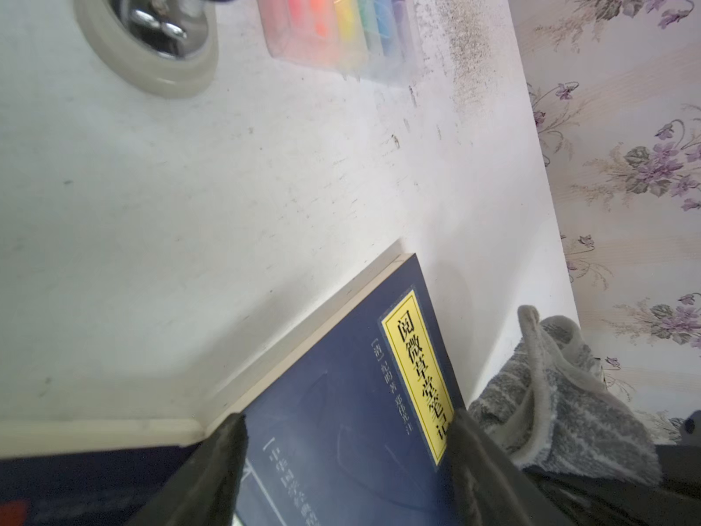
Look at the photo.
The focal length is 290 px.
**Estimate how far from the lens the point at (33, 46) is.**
7.5 cm.

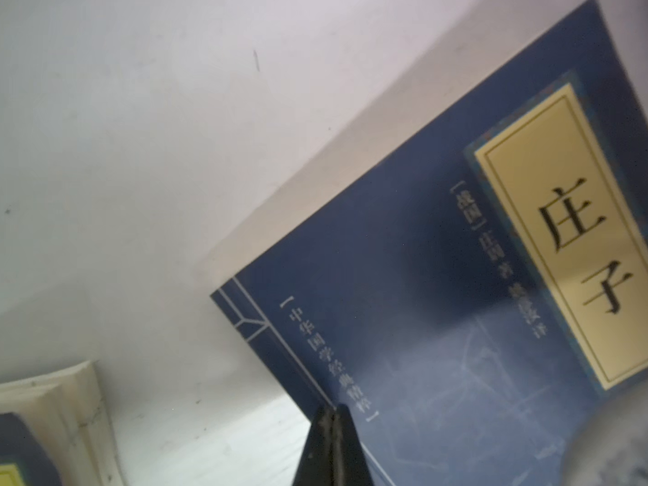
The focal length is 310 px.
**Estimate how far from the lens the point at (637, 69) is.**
9.8 cm.

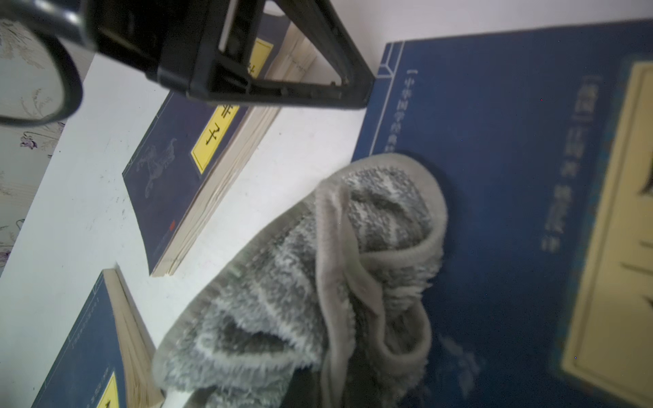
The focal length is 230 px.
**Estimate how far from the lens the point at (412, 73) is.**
10.5 cm.

